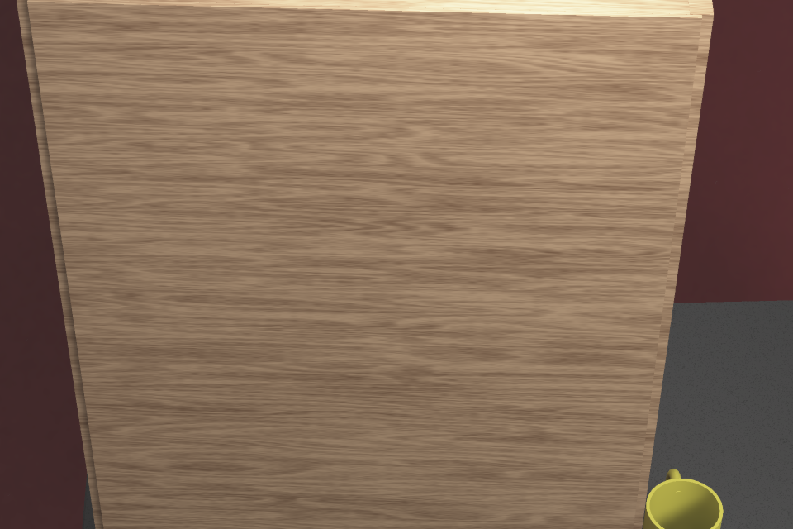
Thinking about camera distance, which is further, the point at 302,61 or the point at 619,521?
the point at 619,521

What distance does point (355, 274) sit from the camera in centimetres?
165.4

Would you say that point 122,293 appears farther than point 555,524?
No

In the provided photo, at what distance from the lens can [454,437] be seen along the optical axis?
1.786 metres

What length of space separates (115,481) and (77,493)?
0.994 metres

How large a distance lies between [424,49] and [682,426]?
722 millimetres

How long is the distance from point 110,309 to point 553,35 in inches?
17.60

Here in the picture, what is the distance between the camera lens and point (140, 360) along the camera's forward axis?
1731 millimetres

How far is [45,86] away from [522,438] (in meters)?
0.525

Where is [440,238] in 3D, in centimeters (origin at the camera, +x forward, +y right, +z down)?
(162.3, 3.4, -2.0)

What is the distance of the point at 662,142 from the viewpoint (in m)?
1.548

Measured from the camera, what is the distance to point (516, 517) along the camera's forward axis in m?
1.858

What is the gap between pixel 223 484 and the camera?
1839mm

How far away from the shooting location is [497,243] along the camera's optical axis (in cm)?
162.5

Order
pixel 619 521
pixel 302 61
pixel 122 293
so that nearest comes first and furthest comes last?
pixel 302 61
pixel 122 293
pixel 619 521

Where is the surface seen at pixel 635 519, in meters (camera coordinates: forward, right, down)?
(1.861, 0.213, 0.227)

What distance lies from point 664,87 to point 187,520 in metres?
0.637

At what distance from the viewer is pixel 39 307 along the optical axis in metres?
3.062

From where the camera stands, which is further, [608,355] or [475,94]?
[608,355]

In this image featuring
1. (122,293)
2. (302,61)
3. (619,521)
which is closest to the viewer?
(302,61)

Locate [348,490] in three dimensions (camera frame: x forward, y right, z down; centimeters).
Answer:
(183.9, -4.3, 19.9)

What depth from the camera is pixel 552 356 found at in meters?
1.712

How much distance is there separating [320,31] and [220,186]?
17.0 centimetres
